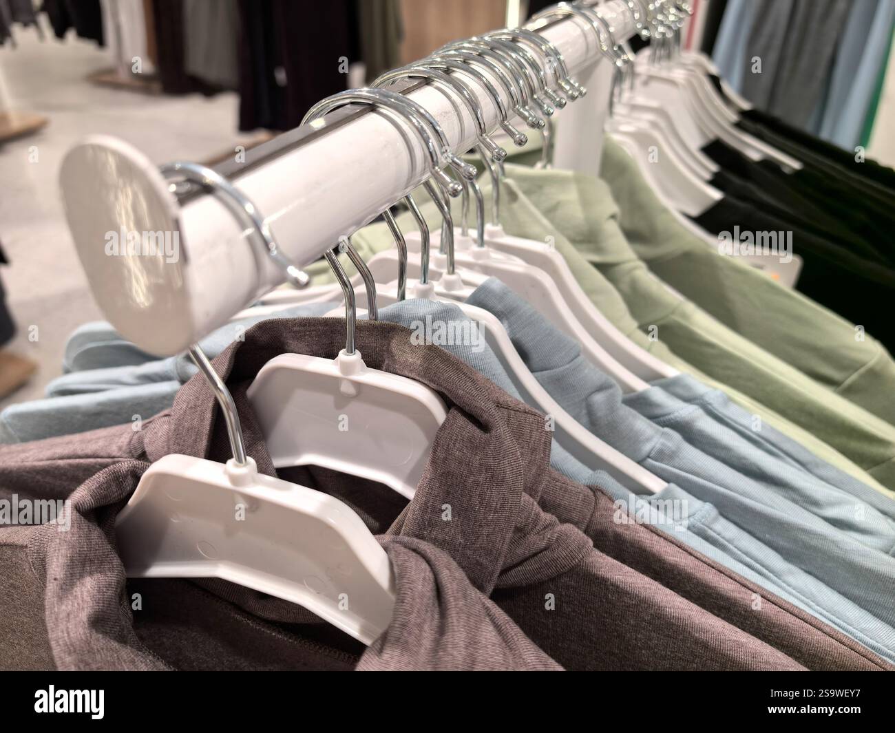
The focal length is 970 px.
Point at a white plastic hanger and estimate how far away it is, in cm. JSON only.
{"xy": [255, 515], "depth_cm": 39.5}
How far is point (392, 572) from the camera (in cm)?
38.5
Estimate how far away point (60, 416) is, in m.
0.526
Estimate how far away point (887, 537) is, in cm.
49.8
